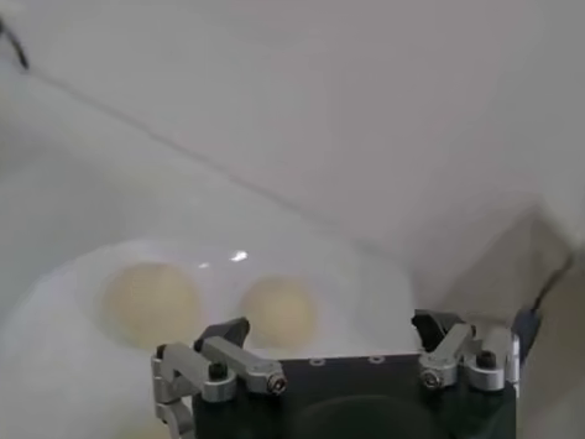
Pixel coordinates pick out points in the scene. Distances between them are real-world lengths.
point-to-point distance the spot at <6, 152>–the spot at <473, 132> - 24 in
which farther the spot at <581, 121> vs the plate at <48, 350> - the spot at <581, 121>
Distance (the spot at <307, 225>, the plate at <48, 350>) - 17 in
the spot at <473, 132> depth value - 23 in
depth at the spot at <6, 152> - 19 in
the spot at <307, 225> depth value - 27 in
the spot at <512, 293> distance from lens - 26 in
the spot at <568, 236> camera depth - 20 in
